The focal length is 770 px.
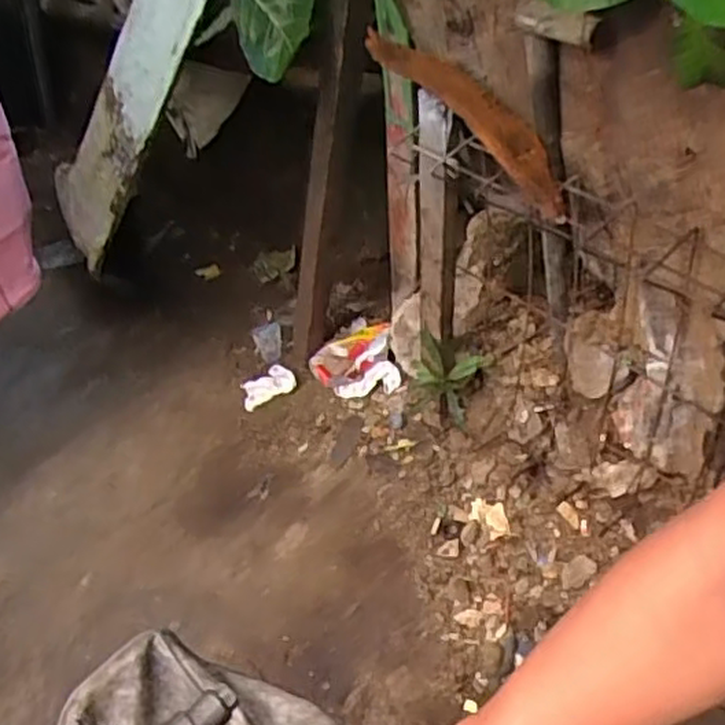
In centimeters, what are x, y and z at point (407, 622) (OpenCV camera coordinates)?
(7.6, 44.2, 131.0)

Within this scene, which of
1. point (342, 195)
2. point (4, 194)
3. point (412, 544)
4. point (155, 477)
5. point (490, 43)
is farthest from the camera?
point (342, 195)

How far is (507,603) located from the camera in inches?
51.09

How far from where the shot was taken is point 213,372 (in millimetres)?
1724

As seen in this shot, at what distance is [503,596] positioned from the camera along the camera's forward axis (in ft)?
4.302

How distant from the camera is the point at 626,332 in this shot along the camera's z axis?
1.163m

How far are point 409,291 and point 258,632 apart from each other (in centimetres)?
71.1

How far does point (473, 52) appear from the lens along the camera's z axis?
1.008 m

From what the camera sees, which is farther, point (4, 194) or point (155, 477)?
point (155, 477)

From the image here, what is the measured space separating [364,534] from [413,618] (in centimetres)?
17.4

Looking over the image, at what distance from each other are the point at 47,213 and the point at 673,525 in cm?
189.1

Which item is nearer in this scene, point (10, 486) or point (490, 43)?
point (490, 43)

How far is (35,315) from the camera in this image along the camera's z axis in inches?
67.93

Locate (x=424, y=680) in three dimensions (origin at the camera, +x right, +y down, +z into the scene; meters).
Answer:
(0.100, 0.511, 1.238)

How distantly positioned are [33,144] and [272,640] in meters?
1.599

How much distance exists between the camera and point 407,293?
1.582 m

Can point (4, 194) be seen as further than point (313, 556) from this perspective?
No

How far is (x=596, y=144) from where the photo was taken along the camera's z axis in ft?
3.151

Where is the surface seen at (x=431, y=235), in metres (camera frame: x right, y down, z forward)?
(0.107, -0.197, 1.195)

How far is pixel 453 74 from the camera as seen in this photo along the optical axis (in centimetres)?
103.4

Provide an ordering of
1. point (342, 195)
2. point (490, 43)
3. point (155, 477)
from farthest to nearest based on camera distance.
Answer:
point (342, 195)
point (155, 477)
point (490, 43)

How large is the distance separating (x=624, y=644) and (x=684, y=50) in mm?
601

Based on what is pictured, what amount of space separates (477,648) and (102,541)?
709mm
